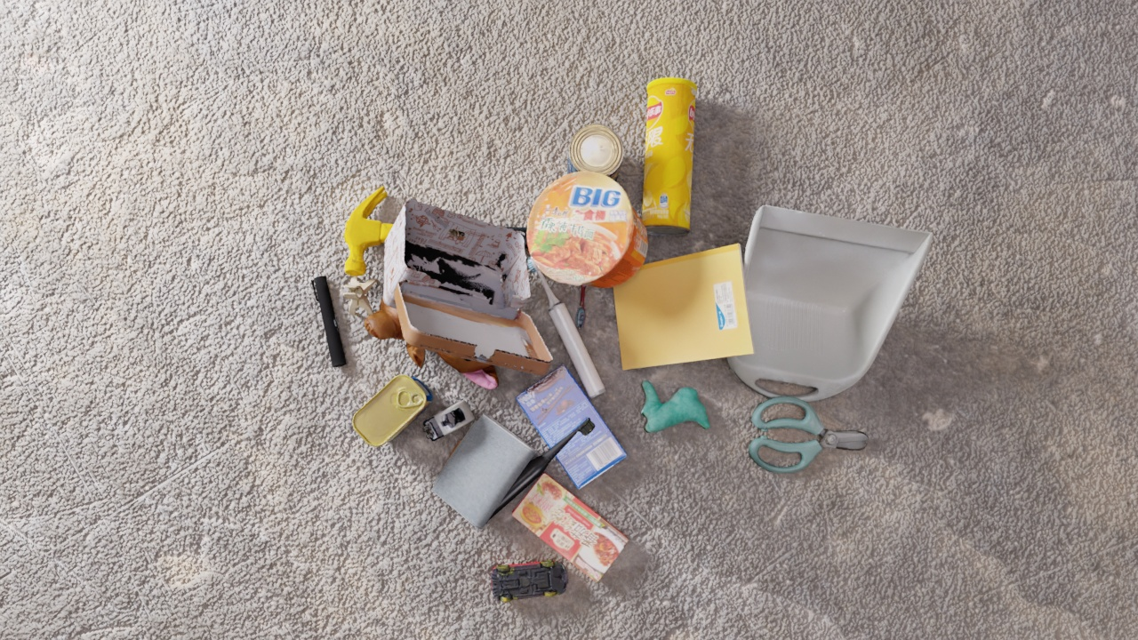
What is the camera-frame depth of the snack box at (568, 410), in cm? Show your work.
Edges: (539, 380), (603, 472)
Physical span across the view ≈ 15.9 cm
Span in pixels = √((603 − 539)² + (472 − 380)²) = 112 px
Focal length ≈ 820 px
Distance from the camera = focal length × physical span ÷ span in pixels = 820 × 15.9 ÷ 112 = 116.4 cm
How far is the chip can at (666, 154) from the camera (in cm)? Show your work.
Edges: (672, 77), (665, 232)
Physical span across the view ≈ 22.0 cm
Span in pixels = √((672 − 665)² + (232 − 77)²) = 155 px
Distance from the camera = focal length × physical span ÷ span in pixels = 820 × 22.0 ÷ 155 = 116.4 cm
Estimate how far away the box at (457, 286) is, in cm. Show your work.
Edges: (407, 200), (543, 374)
Physical span across the view ≈ 27.3 cm
Span in pixels = √((543 − 407)² + (374 − 200)²) = 221 px
Distance from the camera = focal length × physical span ÷ span in pixels = 820 × 27.3 ÷ 221 = 101.3 cm
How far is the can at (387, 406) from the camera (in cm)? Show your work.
Edges: (361, 437), (422, 382)
Physical span across the view ≈ 11.3 cm
Span in pixels = √((422 − 361)² + (437 − 382)²) = 82 px
Distance from the camera = focal length × physical span ÷ span in pixels = 820 × 11.3 ÷ 82 = 113.0 cm
